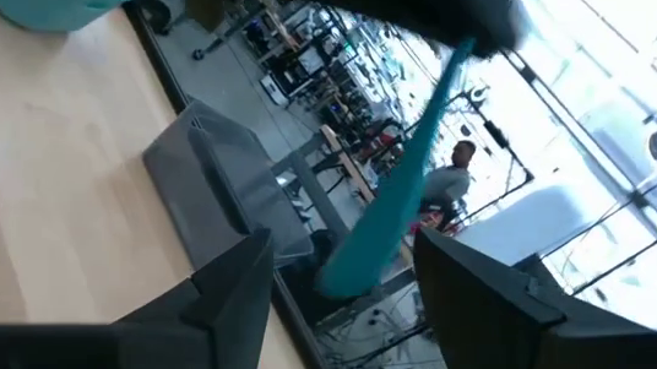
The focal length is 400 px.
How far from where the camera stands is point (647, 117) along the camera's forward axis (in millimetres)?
3139

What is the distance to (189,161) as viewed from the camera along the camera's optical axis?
40.2cm

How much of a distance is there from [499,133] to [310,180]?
169.8 cm

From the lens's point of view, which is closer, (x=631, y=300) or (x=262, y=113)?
(x=631, y=300)

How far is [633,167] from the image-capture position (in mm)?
3195

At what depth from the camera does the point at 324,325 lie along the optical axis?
256.8 centimetres

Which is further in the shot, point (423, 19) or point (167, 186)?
point (167, 186)

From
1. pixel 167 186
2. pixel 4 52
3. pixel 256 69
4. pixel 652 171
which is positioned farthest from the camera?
pixel 256 69

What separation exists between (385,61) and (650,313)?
2.793 meters

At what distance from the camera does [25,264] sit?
0.760 feet

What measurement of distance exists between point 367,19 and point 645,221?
3.840m

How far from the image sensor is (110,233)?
0.314m

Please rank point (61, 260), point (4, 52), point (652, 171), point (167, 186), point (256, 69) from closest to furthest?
point (61, 260), point (4, 52), point (167, 186), point (652, 171), point (256, 69)

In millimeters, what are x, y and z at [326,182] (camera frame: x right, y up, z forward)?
(-22, 21, 3304)

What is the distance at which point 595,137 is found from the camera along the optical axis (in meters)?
3.278

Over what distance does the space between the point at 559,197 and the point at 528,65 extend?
113.8 centimetres

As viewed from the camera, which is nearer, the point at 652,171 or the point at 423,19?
the point at 423,19

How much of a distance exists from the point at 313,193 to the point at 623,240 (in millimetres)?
2399

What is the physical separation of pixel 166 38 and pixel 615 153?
12.951 ft

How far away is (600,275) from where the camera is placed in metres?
3.117

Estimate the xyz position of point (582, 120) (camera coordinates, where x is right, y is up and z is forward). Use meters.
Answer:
(2.058, 0.519, 3.305)

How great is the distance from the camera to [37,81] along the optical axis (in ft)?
1.099

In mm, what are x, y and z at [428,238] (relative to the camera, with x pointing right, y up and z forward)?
(24, -13, 99)
